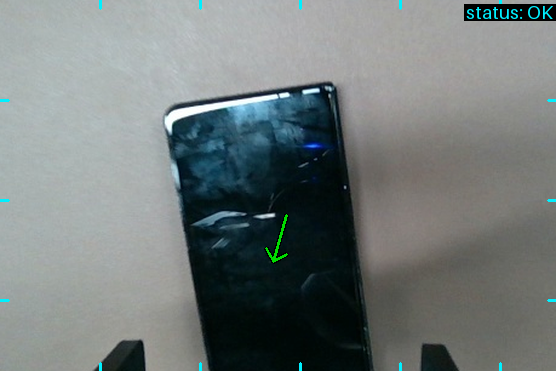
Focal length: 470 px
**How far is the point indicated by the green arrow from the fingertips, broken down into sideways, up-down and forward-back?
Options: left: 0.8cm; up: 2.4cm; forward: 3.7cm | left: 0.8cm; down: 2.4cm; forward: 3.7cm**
left: 0.8cm; up: 2.4cm; forward: 3.7cm

